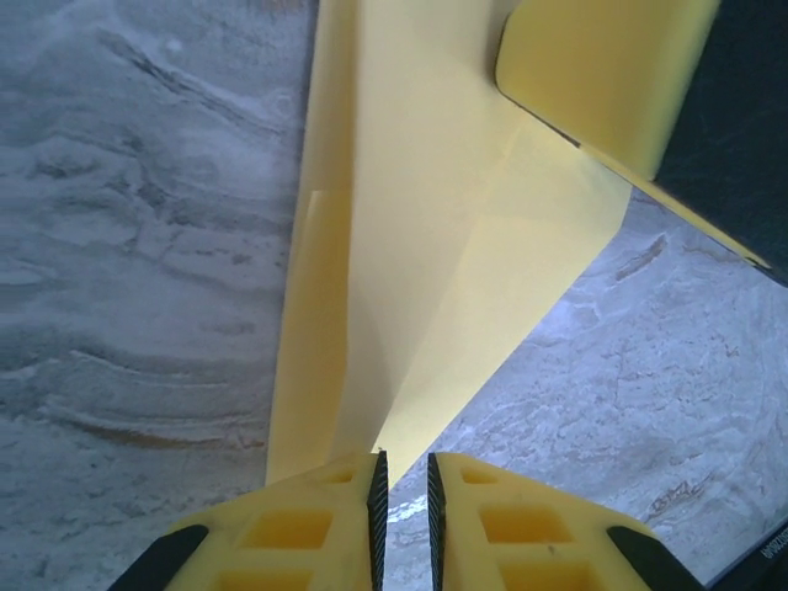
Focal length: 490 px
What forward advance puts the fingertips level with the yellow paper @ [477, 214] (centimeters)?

3.2

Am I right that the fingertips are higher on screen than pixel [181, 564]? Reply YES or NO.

YES.

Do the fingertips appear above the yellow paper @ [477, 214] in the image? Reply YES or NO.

NO.

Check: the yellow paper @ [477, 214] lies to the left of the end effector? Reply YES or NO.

NO.

